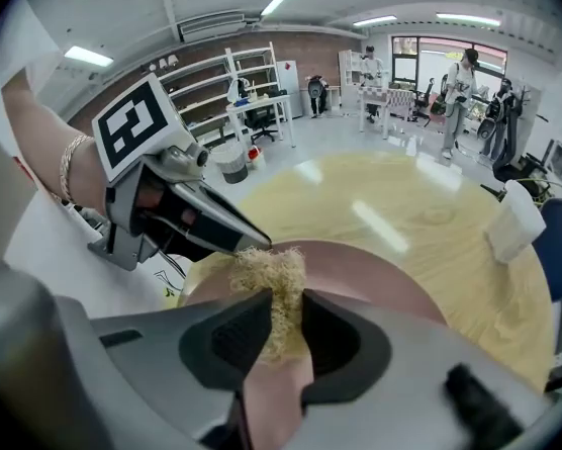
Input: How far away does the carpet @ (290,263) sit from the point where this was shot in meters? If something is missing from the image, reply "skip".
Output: skip
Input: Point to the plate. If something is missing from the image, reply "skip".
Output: (374,272)
